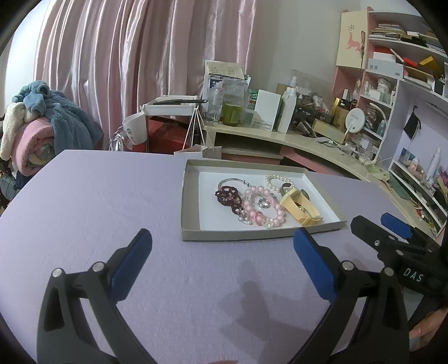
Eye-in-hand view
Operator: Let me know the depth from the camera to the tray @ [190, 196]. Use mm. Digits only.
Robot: 296
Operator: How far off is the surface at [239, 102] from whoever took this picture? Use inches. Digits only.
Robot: 28.3
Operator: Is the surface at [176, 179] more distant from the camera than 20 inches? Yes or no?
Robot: No.
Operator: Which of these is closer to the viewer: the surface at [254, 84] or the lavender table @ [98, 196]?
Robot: lavender table @ [98, 196]
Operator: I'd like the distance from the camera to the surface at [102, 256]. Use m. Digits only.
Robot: 0.170
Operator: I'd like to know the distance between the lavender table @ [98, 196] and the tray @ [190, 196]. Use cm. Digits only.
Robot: 17.9
